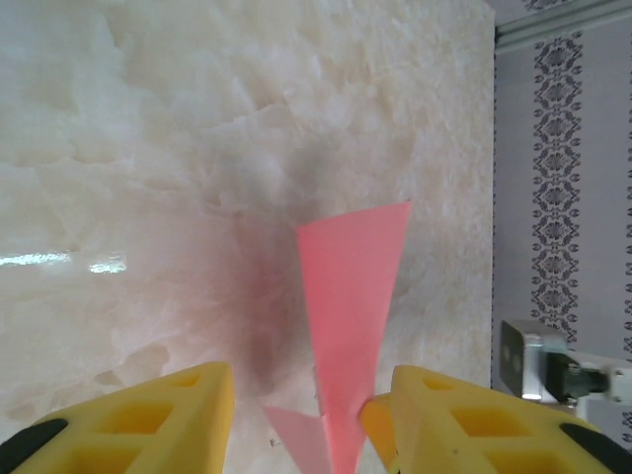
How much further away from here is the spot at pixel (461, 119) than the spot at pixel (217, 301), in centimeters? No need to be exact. Looks like 29 cm.
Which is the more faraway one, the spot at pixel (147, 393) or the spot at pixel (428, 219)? The spot at pixel (428, 219) is more distant.
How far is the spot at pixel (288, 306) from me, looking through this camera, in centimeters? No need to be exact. The camera is 30 cm from the spot at pixel (288, 306).
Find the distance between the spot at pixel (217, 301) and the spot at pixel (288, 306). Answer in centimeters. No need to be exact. That's roughly 6 cm.
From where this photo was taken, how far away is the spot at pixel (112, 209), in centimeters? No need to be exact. That's 20 cm.
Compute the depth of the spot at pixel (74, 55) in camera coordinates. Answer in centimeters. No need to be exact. 19 cm, roughly.
